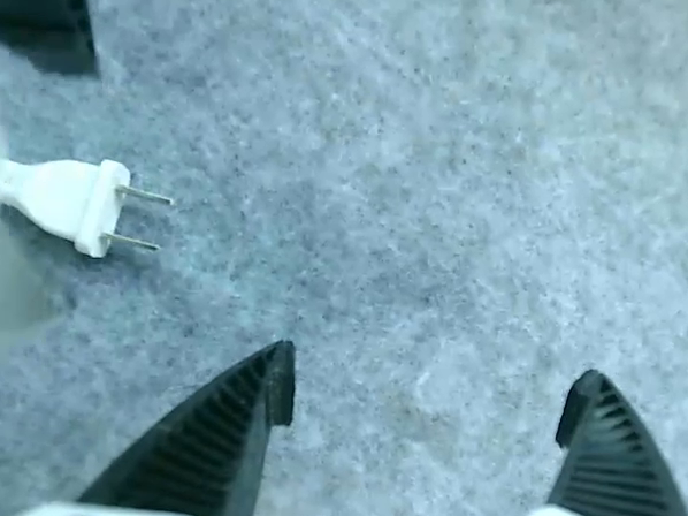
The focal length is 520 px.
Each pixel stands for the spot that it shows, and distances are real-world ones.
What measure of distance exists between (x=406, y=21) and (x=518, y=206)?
0.057m

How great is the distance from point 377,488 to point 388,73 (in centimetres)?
10.8

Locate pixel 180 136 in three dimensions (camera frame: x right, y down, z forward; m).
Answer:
(-0.042, -0.031, 0.133)

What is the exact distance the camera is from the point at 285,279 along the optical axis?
0.134 metres

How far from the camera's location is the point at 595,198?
13.8cm

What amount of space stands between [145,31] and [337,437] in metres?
0.115

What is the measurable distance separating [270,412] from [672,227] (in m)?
0.115

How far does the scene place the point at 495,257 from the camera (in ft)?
0.445

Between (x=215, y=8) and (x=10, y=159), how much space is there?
64mm

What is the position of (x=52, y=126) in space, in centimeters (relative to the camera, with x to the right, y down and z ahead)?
(-7.3, -3.3, 13.2)

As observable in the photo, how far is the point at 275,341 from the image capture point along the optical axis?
0.436 ft

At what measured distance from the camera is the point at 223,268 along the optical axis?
5.23 inches

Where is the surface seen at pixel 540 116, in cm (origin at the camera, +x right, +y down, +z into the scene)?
(5.2, -3.8, 13.8)

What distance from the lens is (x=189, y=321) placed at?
5.20 inches

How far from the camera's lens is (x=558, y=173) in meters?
0.137

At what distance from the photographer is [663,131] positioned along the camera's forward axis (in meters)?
0.141

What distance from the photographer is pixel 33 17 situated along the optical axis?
0.129m

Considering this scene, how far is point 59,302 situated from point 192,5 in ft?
0.270
